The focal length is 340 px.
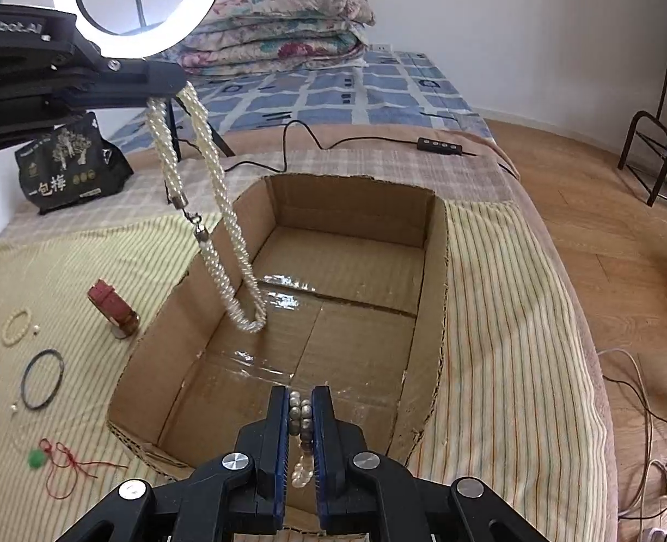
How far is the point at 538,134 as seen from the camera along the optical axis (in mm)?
1358

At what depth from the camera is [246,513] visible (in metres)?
0.056

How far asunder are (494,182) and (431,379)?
13.06 inches

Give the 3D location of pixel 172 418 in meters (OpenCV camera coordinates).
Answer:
(-0.115, 0.104, 0.203)

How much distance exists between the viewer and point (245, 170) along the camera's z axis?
0.452m

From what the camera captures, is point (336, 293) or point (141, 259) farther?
point (141, 259)

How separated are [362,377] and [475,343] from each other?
0.094 m

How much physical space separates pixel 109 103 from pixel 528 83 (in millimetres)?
1786

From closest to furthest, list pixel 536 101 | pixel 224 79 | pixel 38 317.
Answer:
pixel 38 317
pixel 224 79
pixel 536 101

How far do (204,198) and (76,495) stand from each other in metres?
0.374

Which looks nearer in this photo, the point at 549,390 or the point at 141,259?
the point at 549,390

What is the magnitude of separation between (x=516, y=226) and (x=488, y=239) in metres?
0.048

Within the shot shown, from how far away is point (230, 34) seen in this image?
886mm

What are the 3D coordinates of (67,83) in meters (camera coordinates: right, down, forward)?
(-0.097, -0.077, 0.082)

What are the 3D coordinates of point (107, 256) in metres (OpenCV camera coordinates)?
(-0.276, -0.026, 0.347)

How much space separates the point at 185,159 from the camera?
1.655 ft

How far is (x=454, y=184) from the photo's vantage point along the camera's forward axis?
1.313ft

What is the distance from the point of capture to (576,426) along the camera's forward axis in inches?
7.22

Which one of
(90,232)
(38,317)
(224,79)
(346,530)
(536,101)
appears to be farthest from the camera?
(536,101)

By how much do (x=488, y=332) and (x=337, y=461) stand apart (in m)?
0.213

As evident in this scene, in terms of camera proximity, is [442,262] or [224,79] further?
[224,79]

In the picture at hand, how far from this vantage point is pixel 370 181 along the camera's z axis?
0.286 metres

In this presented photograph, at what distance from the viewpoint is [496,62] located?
4.034 feet
